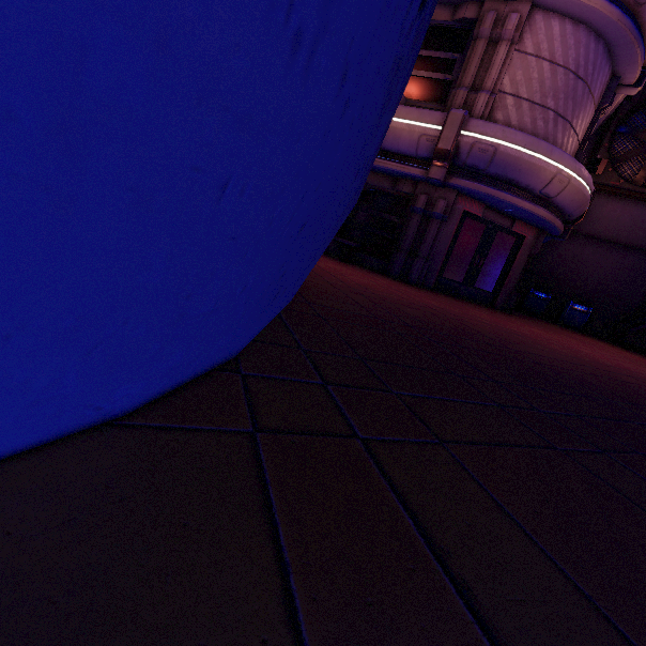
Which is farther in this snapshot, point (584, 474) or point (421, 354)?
point (421, 354)

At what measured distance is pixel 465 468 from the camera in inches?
56.3

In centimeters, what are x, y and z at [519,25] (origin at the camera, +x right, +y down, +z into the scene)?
(505, -765, 880)

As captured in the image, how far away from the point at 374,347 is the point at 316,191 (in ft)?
5.92

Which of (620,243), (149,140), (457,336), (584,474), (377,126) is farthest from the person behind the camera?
(620,243)

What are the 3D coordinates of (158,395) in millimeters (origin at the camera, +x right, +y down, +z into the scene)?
(-584, 258, 1223)

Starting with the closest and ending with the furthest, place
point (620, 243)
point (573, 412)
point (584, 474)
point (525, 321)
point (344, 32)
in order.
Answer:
point (344, 32)
point (584, 474)
point (573, 412)
point (525, 321)
point (620, 243)

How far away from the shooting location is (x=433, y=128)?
919 cm

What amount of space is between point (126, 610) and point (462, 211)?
11.4 meters

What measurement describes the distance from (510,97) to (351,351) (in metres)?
10.6

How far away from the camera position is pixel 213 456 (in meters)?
1.06

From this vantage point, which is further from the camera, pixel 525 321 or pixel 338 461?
pixel 525 321

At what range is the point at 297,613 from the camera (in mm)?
704

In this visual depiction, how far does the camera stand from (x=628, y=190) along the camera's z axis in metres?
14.1

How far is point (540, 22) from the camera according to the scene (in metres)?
8.87

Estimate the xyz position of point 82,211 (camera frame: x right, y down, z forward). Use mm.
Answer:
(-378, -176, 545)

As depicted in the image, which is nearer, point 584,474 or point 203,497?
point 203,497

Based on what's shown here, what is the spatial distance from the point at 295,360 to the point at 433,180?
29.9 ft

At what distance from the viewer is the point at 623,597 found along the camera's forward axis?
102 cm

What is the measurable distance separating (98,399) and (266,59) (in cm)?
88

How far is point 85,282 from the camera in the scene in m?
0.63

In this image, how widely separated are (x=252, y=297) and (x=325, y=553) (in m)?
0.82

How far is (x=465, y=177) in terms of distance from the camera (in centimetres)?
946
